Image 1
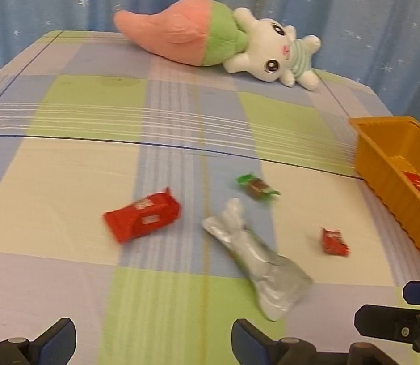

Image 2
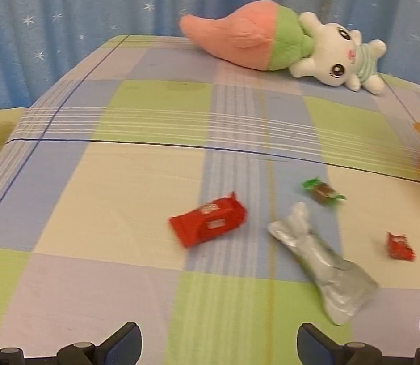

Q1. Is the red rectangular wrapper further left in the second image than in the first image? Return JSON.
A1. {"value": "no"}

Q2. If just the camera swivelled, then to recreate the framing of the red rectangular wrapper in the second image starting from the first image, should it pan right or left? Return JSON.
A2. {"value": "left"}

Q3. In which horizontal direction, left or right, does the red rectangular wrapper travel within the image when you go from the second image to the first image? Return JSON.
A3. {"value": "left"}

